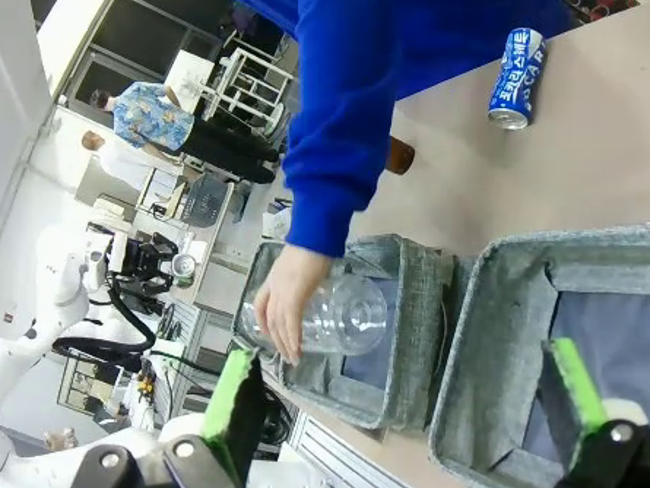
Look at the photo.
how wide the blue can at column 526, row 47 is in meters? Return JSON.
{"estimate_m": 0.046}

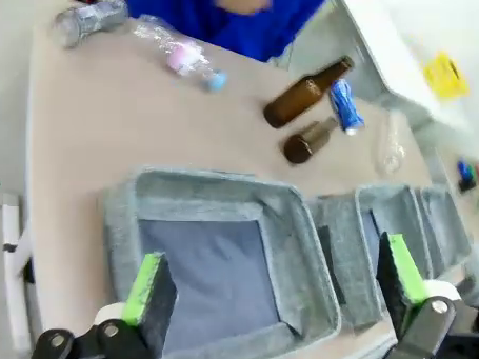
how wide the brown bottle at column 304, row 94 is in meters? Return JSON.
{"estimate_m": 0.048}

